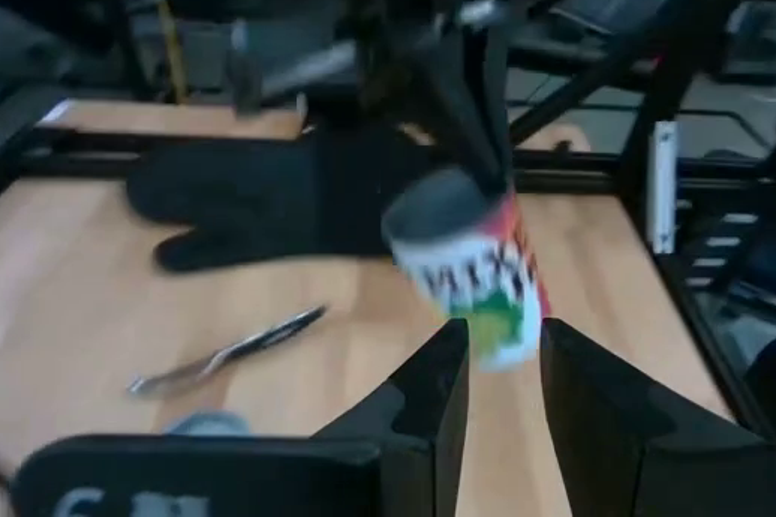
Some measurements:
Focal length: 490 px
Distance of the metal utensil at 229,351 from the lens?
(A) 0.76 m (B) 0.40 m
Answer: B
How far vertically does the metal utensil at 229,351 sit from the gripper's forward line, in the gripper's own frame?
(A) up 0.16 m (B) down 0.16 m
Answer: B
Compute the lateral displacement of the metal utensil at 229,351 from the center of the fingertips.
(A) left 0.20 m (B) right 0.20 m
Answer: A
